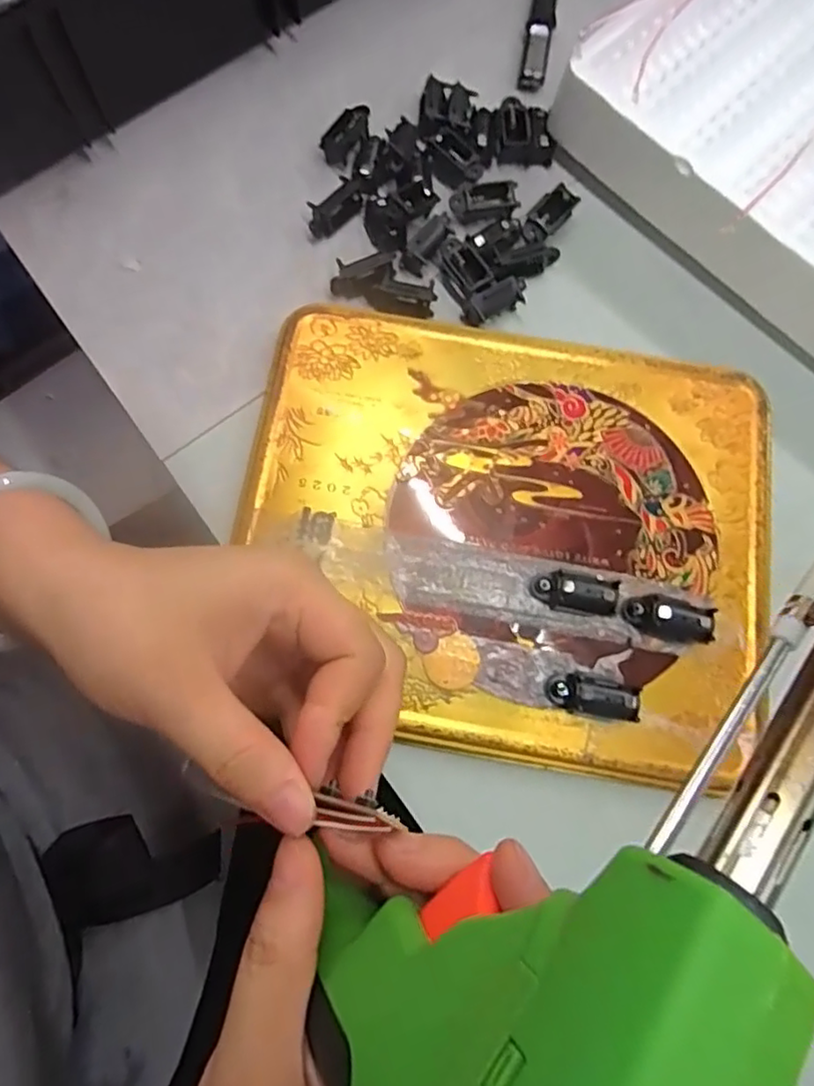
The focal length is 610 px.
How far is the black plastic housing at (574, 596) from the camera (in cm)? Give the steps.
Edge pixels: (530, 585), (618, 600)
Real size: about 3.8 cm
Apparent size = sqrt((618 - 530)^2 + (600 - 585)^2) = 89 px
Distance from the camera = focal length * real size / apparent size = 610 * 3.8 / 89 = 26.0 cm
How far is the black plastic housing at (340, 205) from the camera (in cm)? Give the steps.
Edge pixels: (308, 229), (366, 188)
Real size: about 3.8 cm
Apparent size = sqrt((366 - 308)^2 + (229 - 188)^2) = 71 px
Distance from the camera = focal length * real size / apparent size = 610 * 3.8 / 71 = 32.6 cm
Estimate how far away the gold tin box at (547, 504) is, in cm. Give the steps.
Edge pixels: (238, 501), (770, 591)
Real size: about 24.7 cm
Apparent size = sqrt((770 - 238)^2 + (591 - 501)^2) = 540 px
Distance from the camera = focal length * real size / apparent size = 610 * 24.7 / 540 = 27.9 cm
